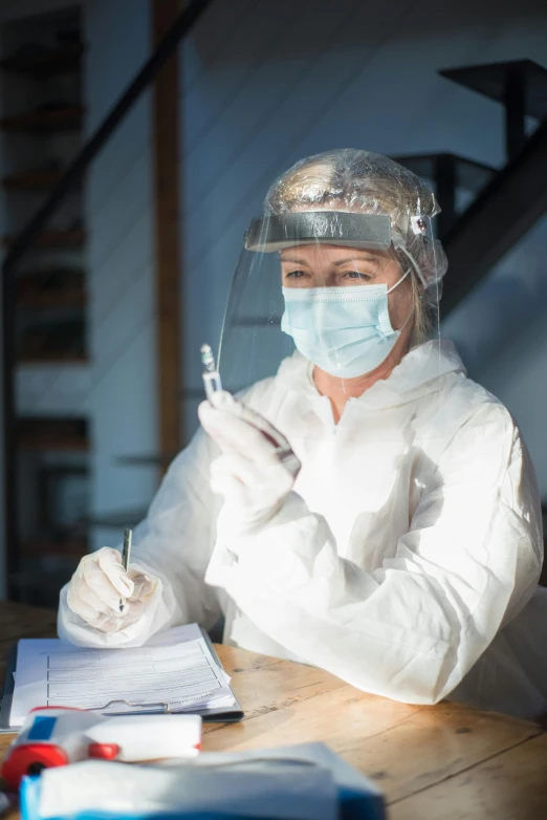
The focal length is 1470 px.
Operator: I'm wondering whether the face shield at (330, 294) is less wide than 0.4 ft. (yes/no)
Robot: no
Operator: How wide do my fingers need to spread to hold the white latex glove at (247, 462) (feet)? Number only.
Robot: 0.3
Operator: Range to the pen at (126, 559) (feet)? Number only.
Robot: 5.1
